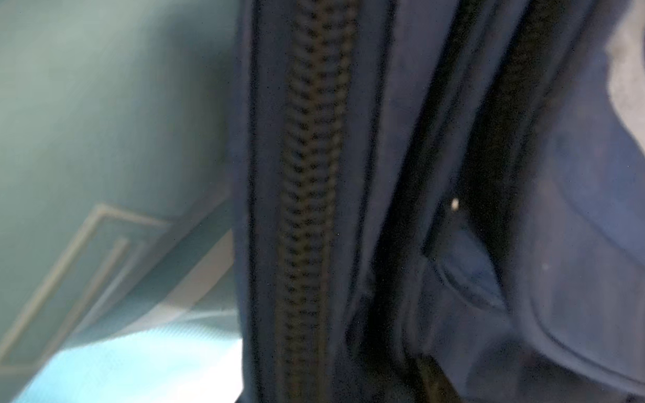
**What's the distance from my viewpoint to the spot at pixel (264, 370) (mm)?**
71 mm or so.

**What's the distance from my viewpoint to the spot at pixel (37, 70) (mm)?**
53 mm or so.

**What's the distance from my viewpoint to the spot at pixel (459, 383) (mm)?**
117 mm or so.

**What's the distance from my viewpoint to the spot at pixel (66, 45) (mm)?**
53 mm or so.

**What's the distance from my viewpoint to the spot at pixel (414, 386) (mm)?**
90 mm or so.

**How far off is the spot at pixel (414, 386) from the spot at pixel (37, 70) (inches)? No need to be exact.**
I'd say 4 in.

